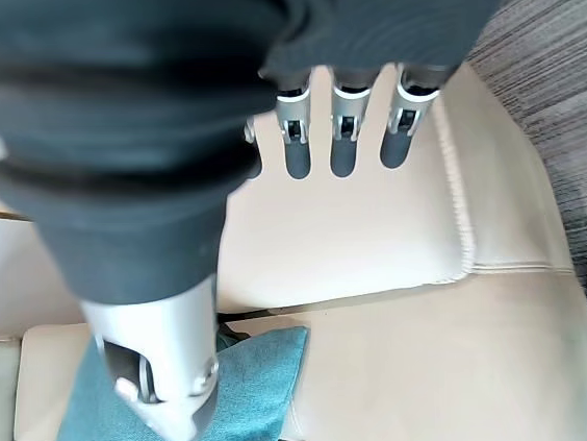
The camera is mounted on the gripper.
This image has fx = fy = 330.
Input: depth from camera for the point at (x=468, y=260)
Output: 256 mm.
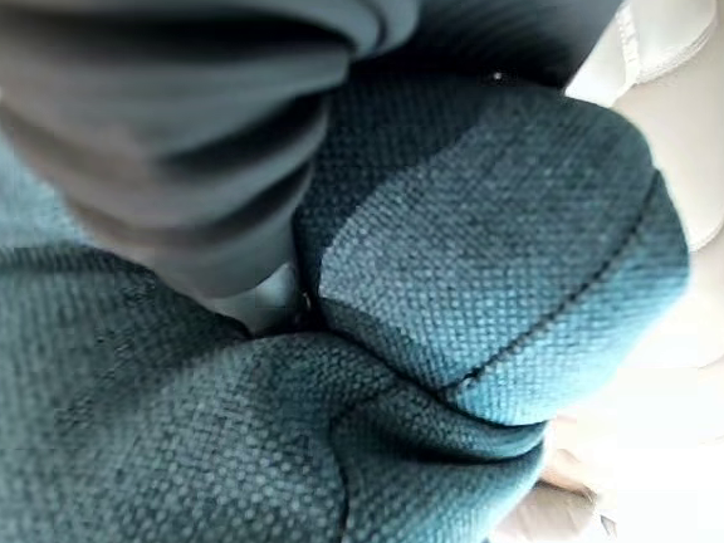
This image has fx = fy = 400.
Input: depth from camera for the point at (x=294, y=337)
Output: 78 mm.
